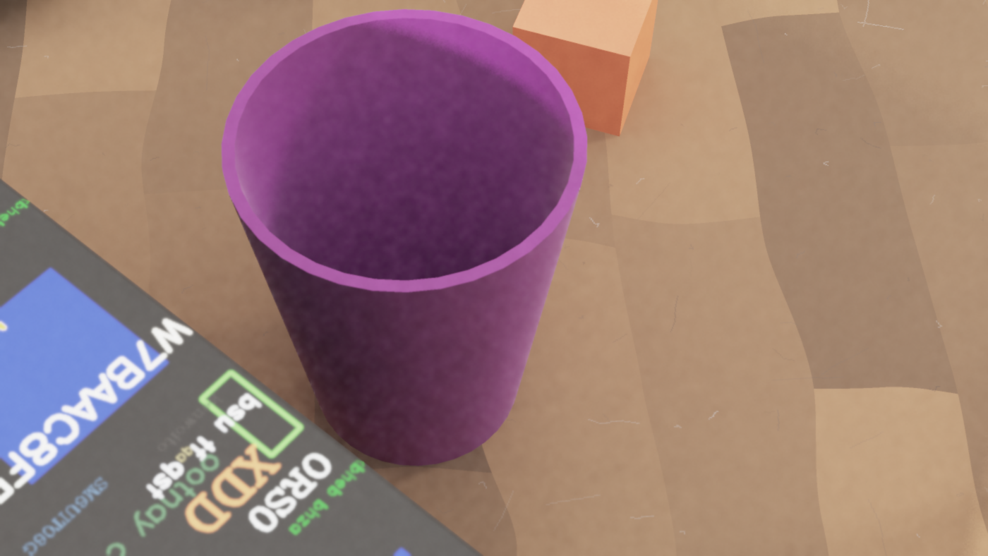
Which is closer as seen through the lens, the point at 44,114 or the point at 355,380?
the point at 355,380

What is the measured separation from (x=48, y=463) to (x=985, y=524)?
0.279m

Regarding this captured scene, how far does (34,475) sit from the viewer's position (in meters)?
0.207

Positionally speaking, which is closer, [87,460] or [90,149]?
[87,460]

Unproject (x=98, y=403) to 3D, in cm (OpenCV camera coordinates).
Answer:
(-5.8, 1.8, 21.4)

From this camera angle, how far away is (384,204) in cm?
40.7

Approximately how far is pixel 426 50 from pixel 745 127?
151mm

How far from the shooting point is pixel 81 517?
0.668 feet

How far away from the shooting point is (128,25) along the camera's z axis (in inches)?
19.73

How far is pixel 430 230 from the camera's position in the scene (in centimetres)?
41.6

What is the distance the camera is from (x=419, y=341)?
0.336m

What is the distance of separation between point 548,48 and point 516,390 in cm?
11.4

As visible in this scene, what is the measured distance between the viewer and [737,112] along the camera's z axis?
48.4 centimetres

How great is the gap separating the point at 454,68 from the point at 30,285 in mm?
166

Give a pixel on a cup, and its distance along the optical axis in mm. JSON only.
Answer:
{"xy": [406, 198], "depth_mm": 406}

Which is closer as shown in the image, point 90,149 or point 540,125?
point 540,125

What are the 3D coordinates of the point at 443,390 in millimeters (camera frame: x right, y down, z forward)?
(-13, 28, 364)

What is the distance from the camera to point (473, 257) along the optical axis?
0.418 m
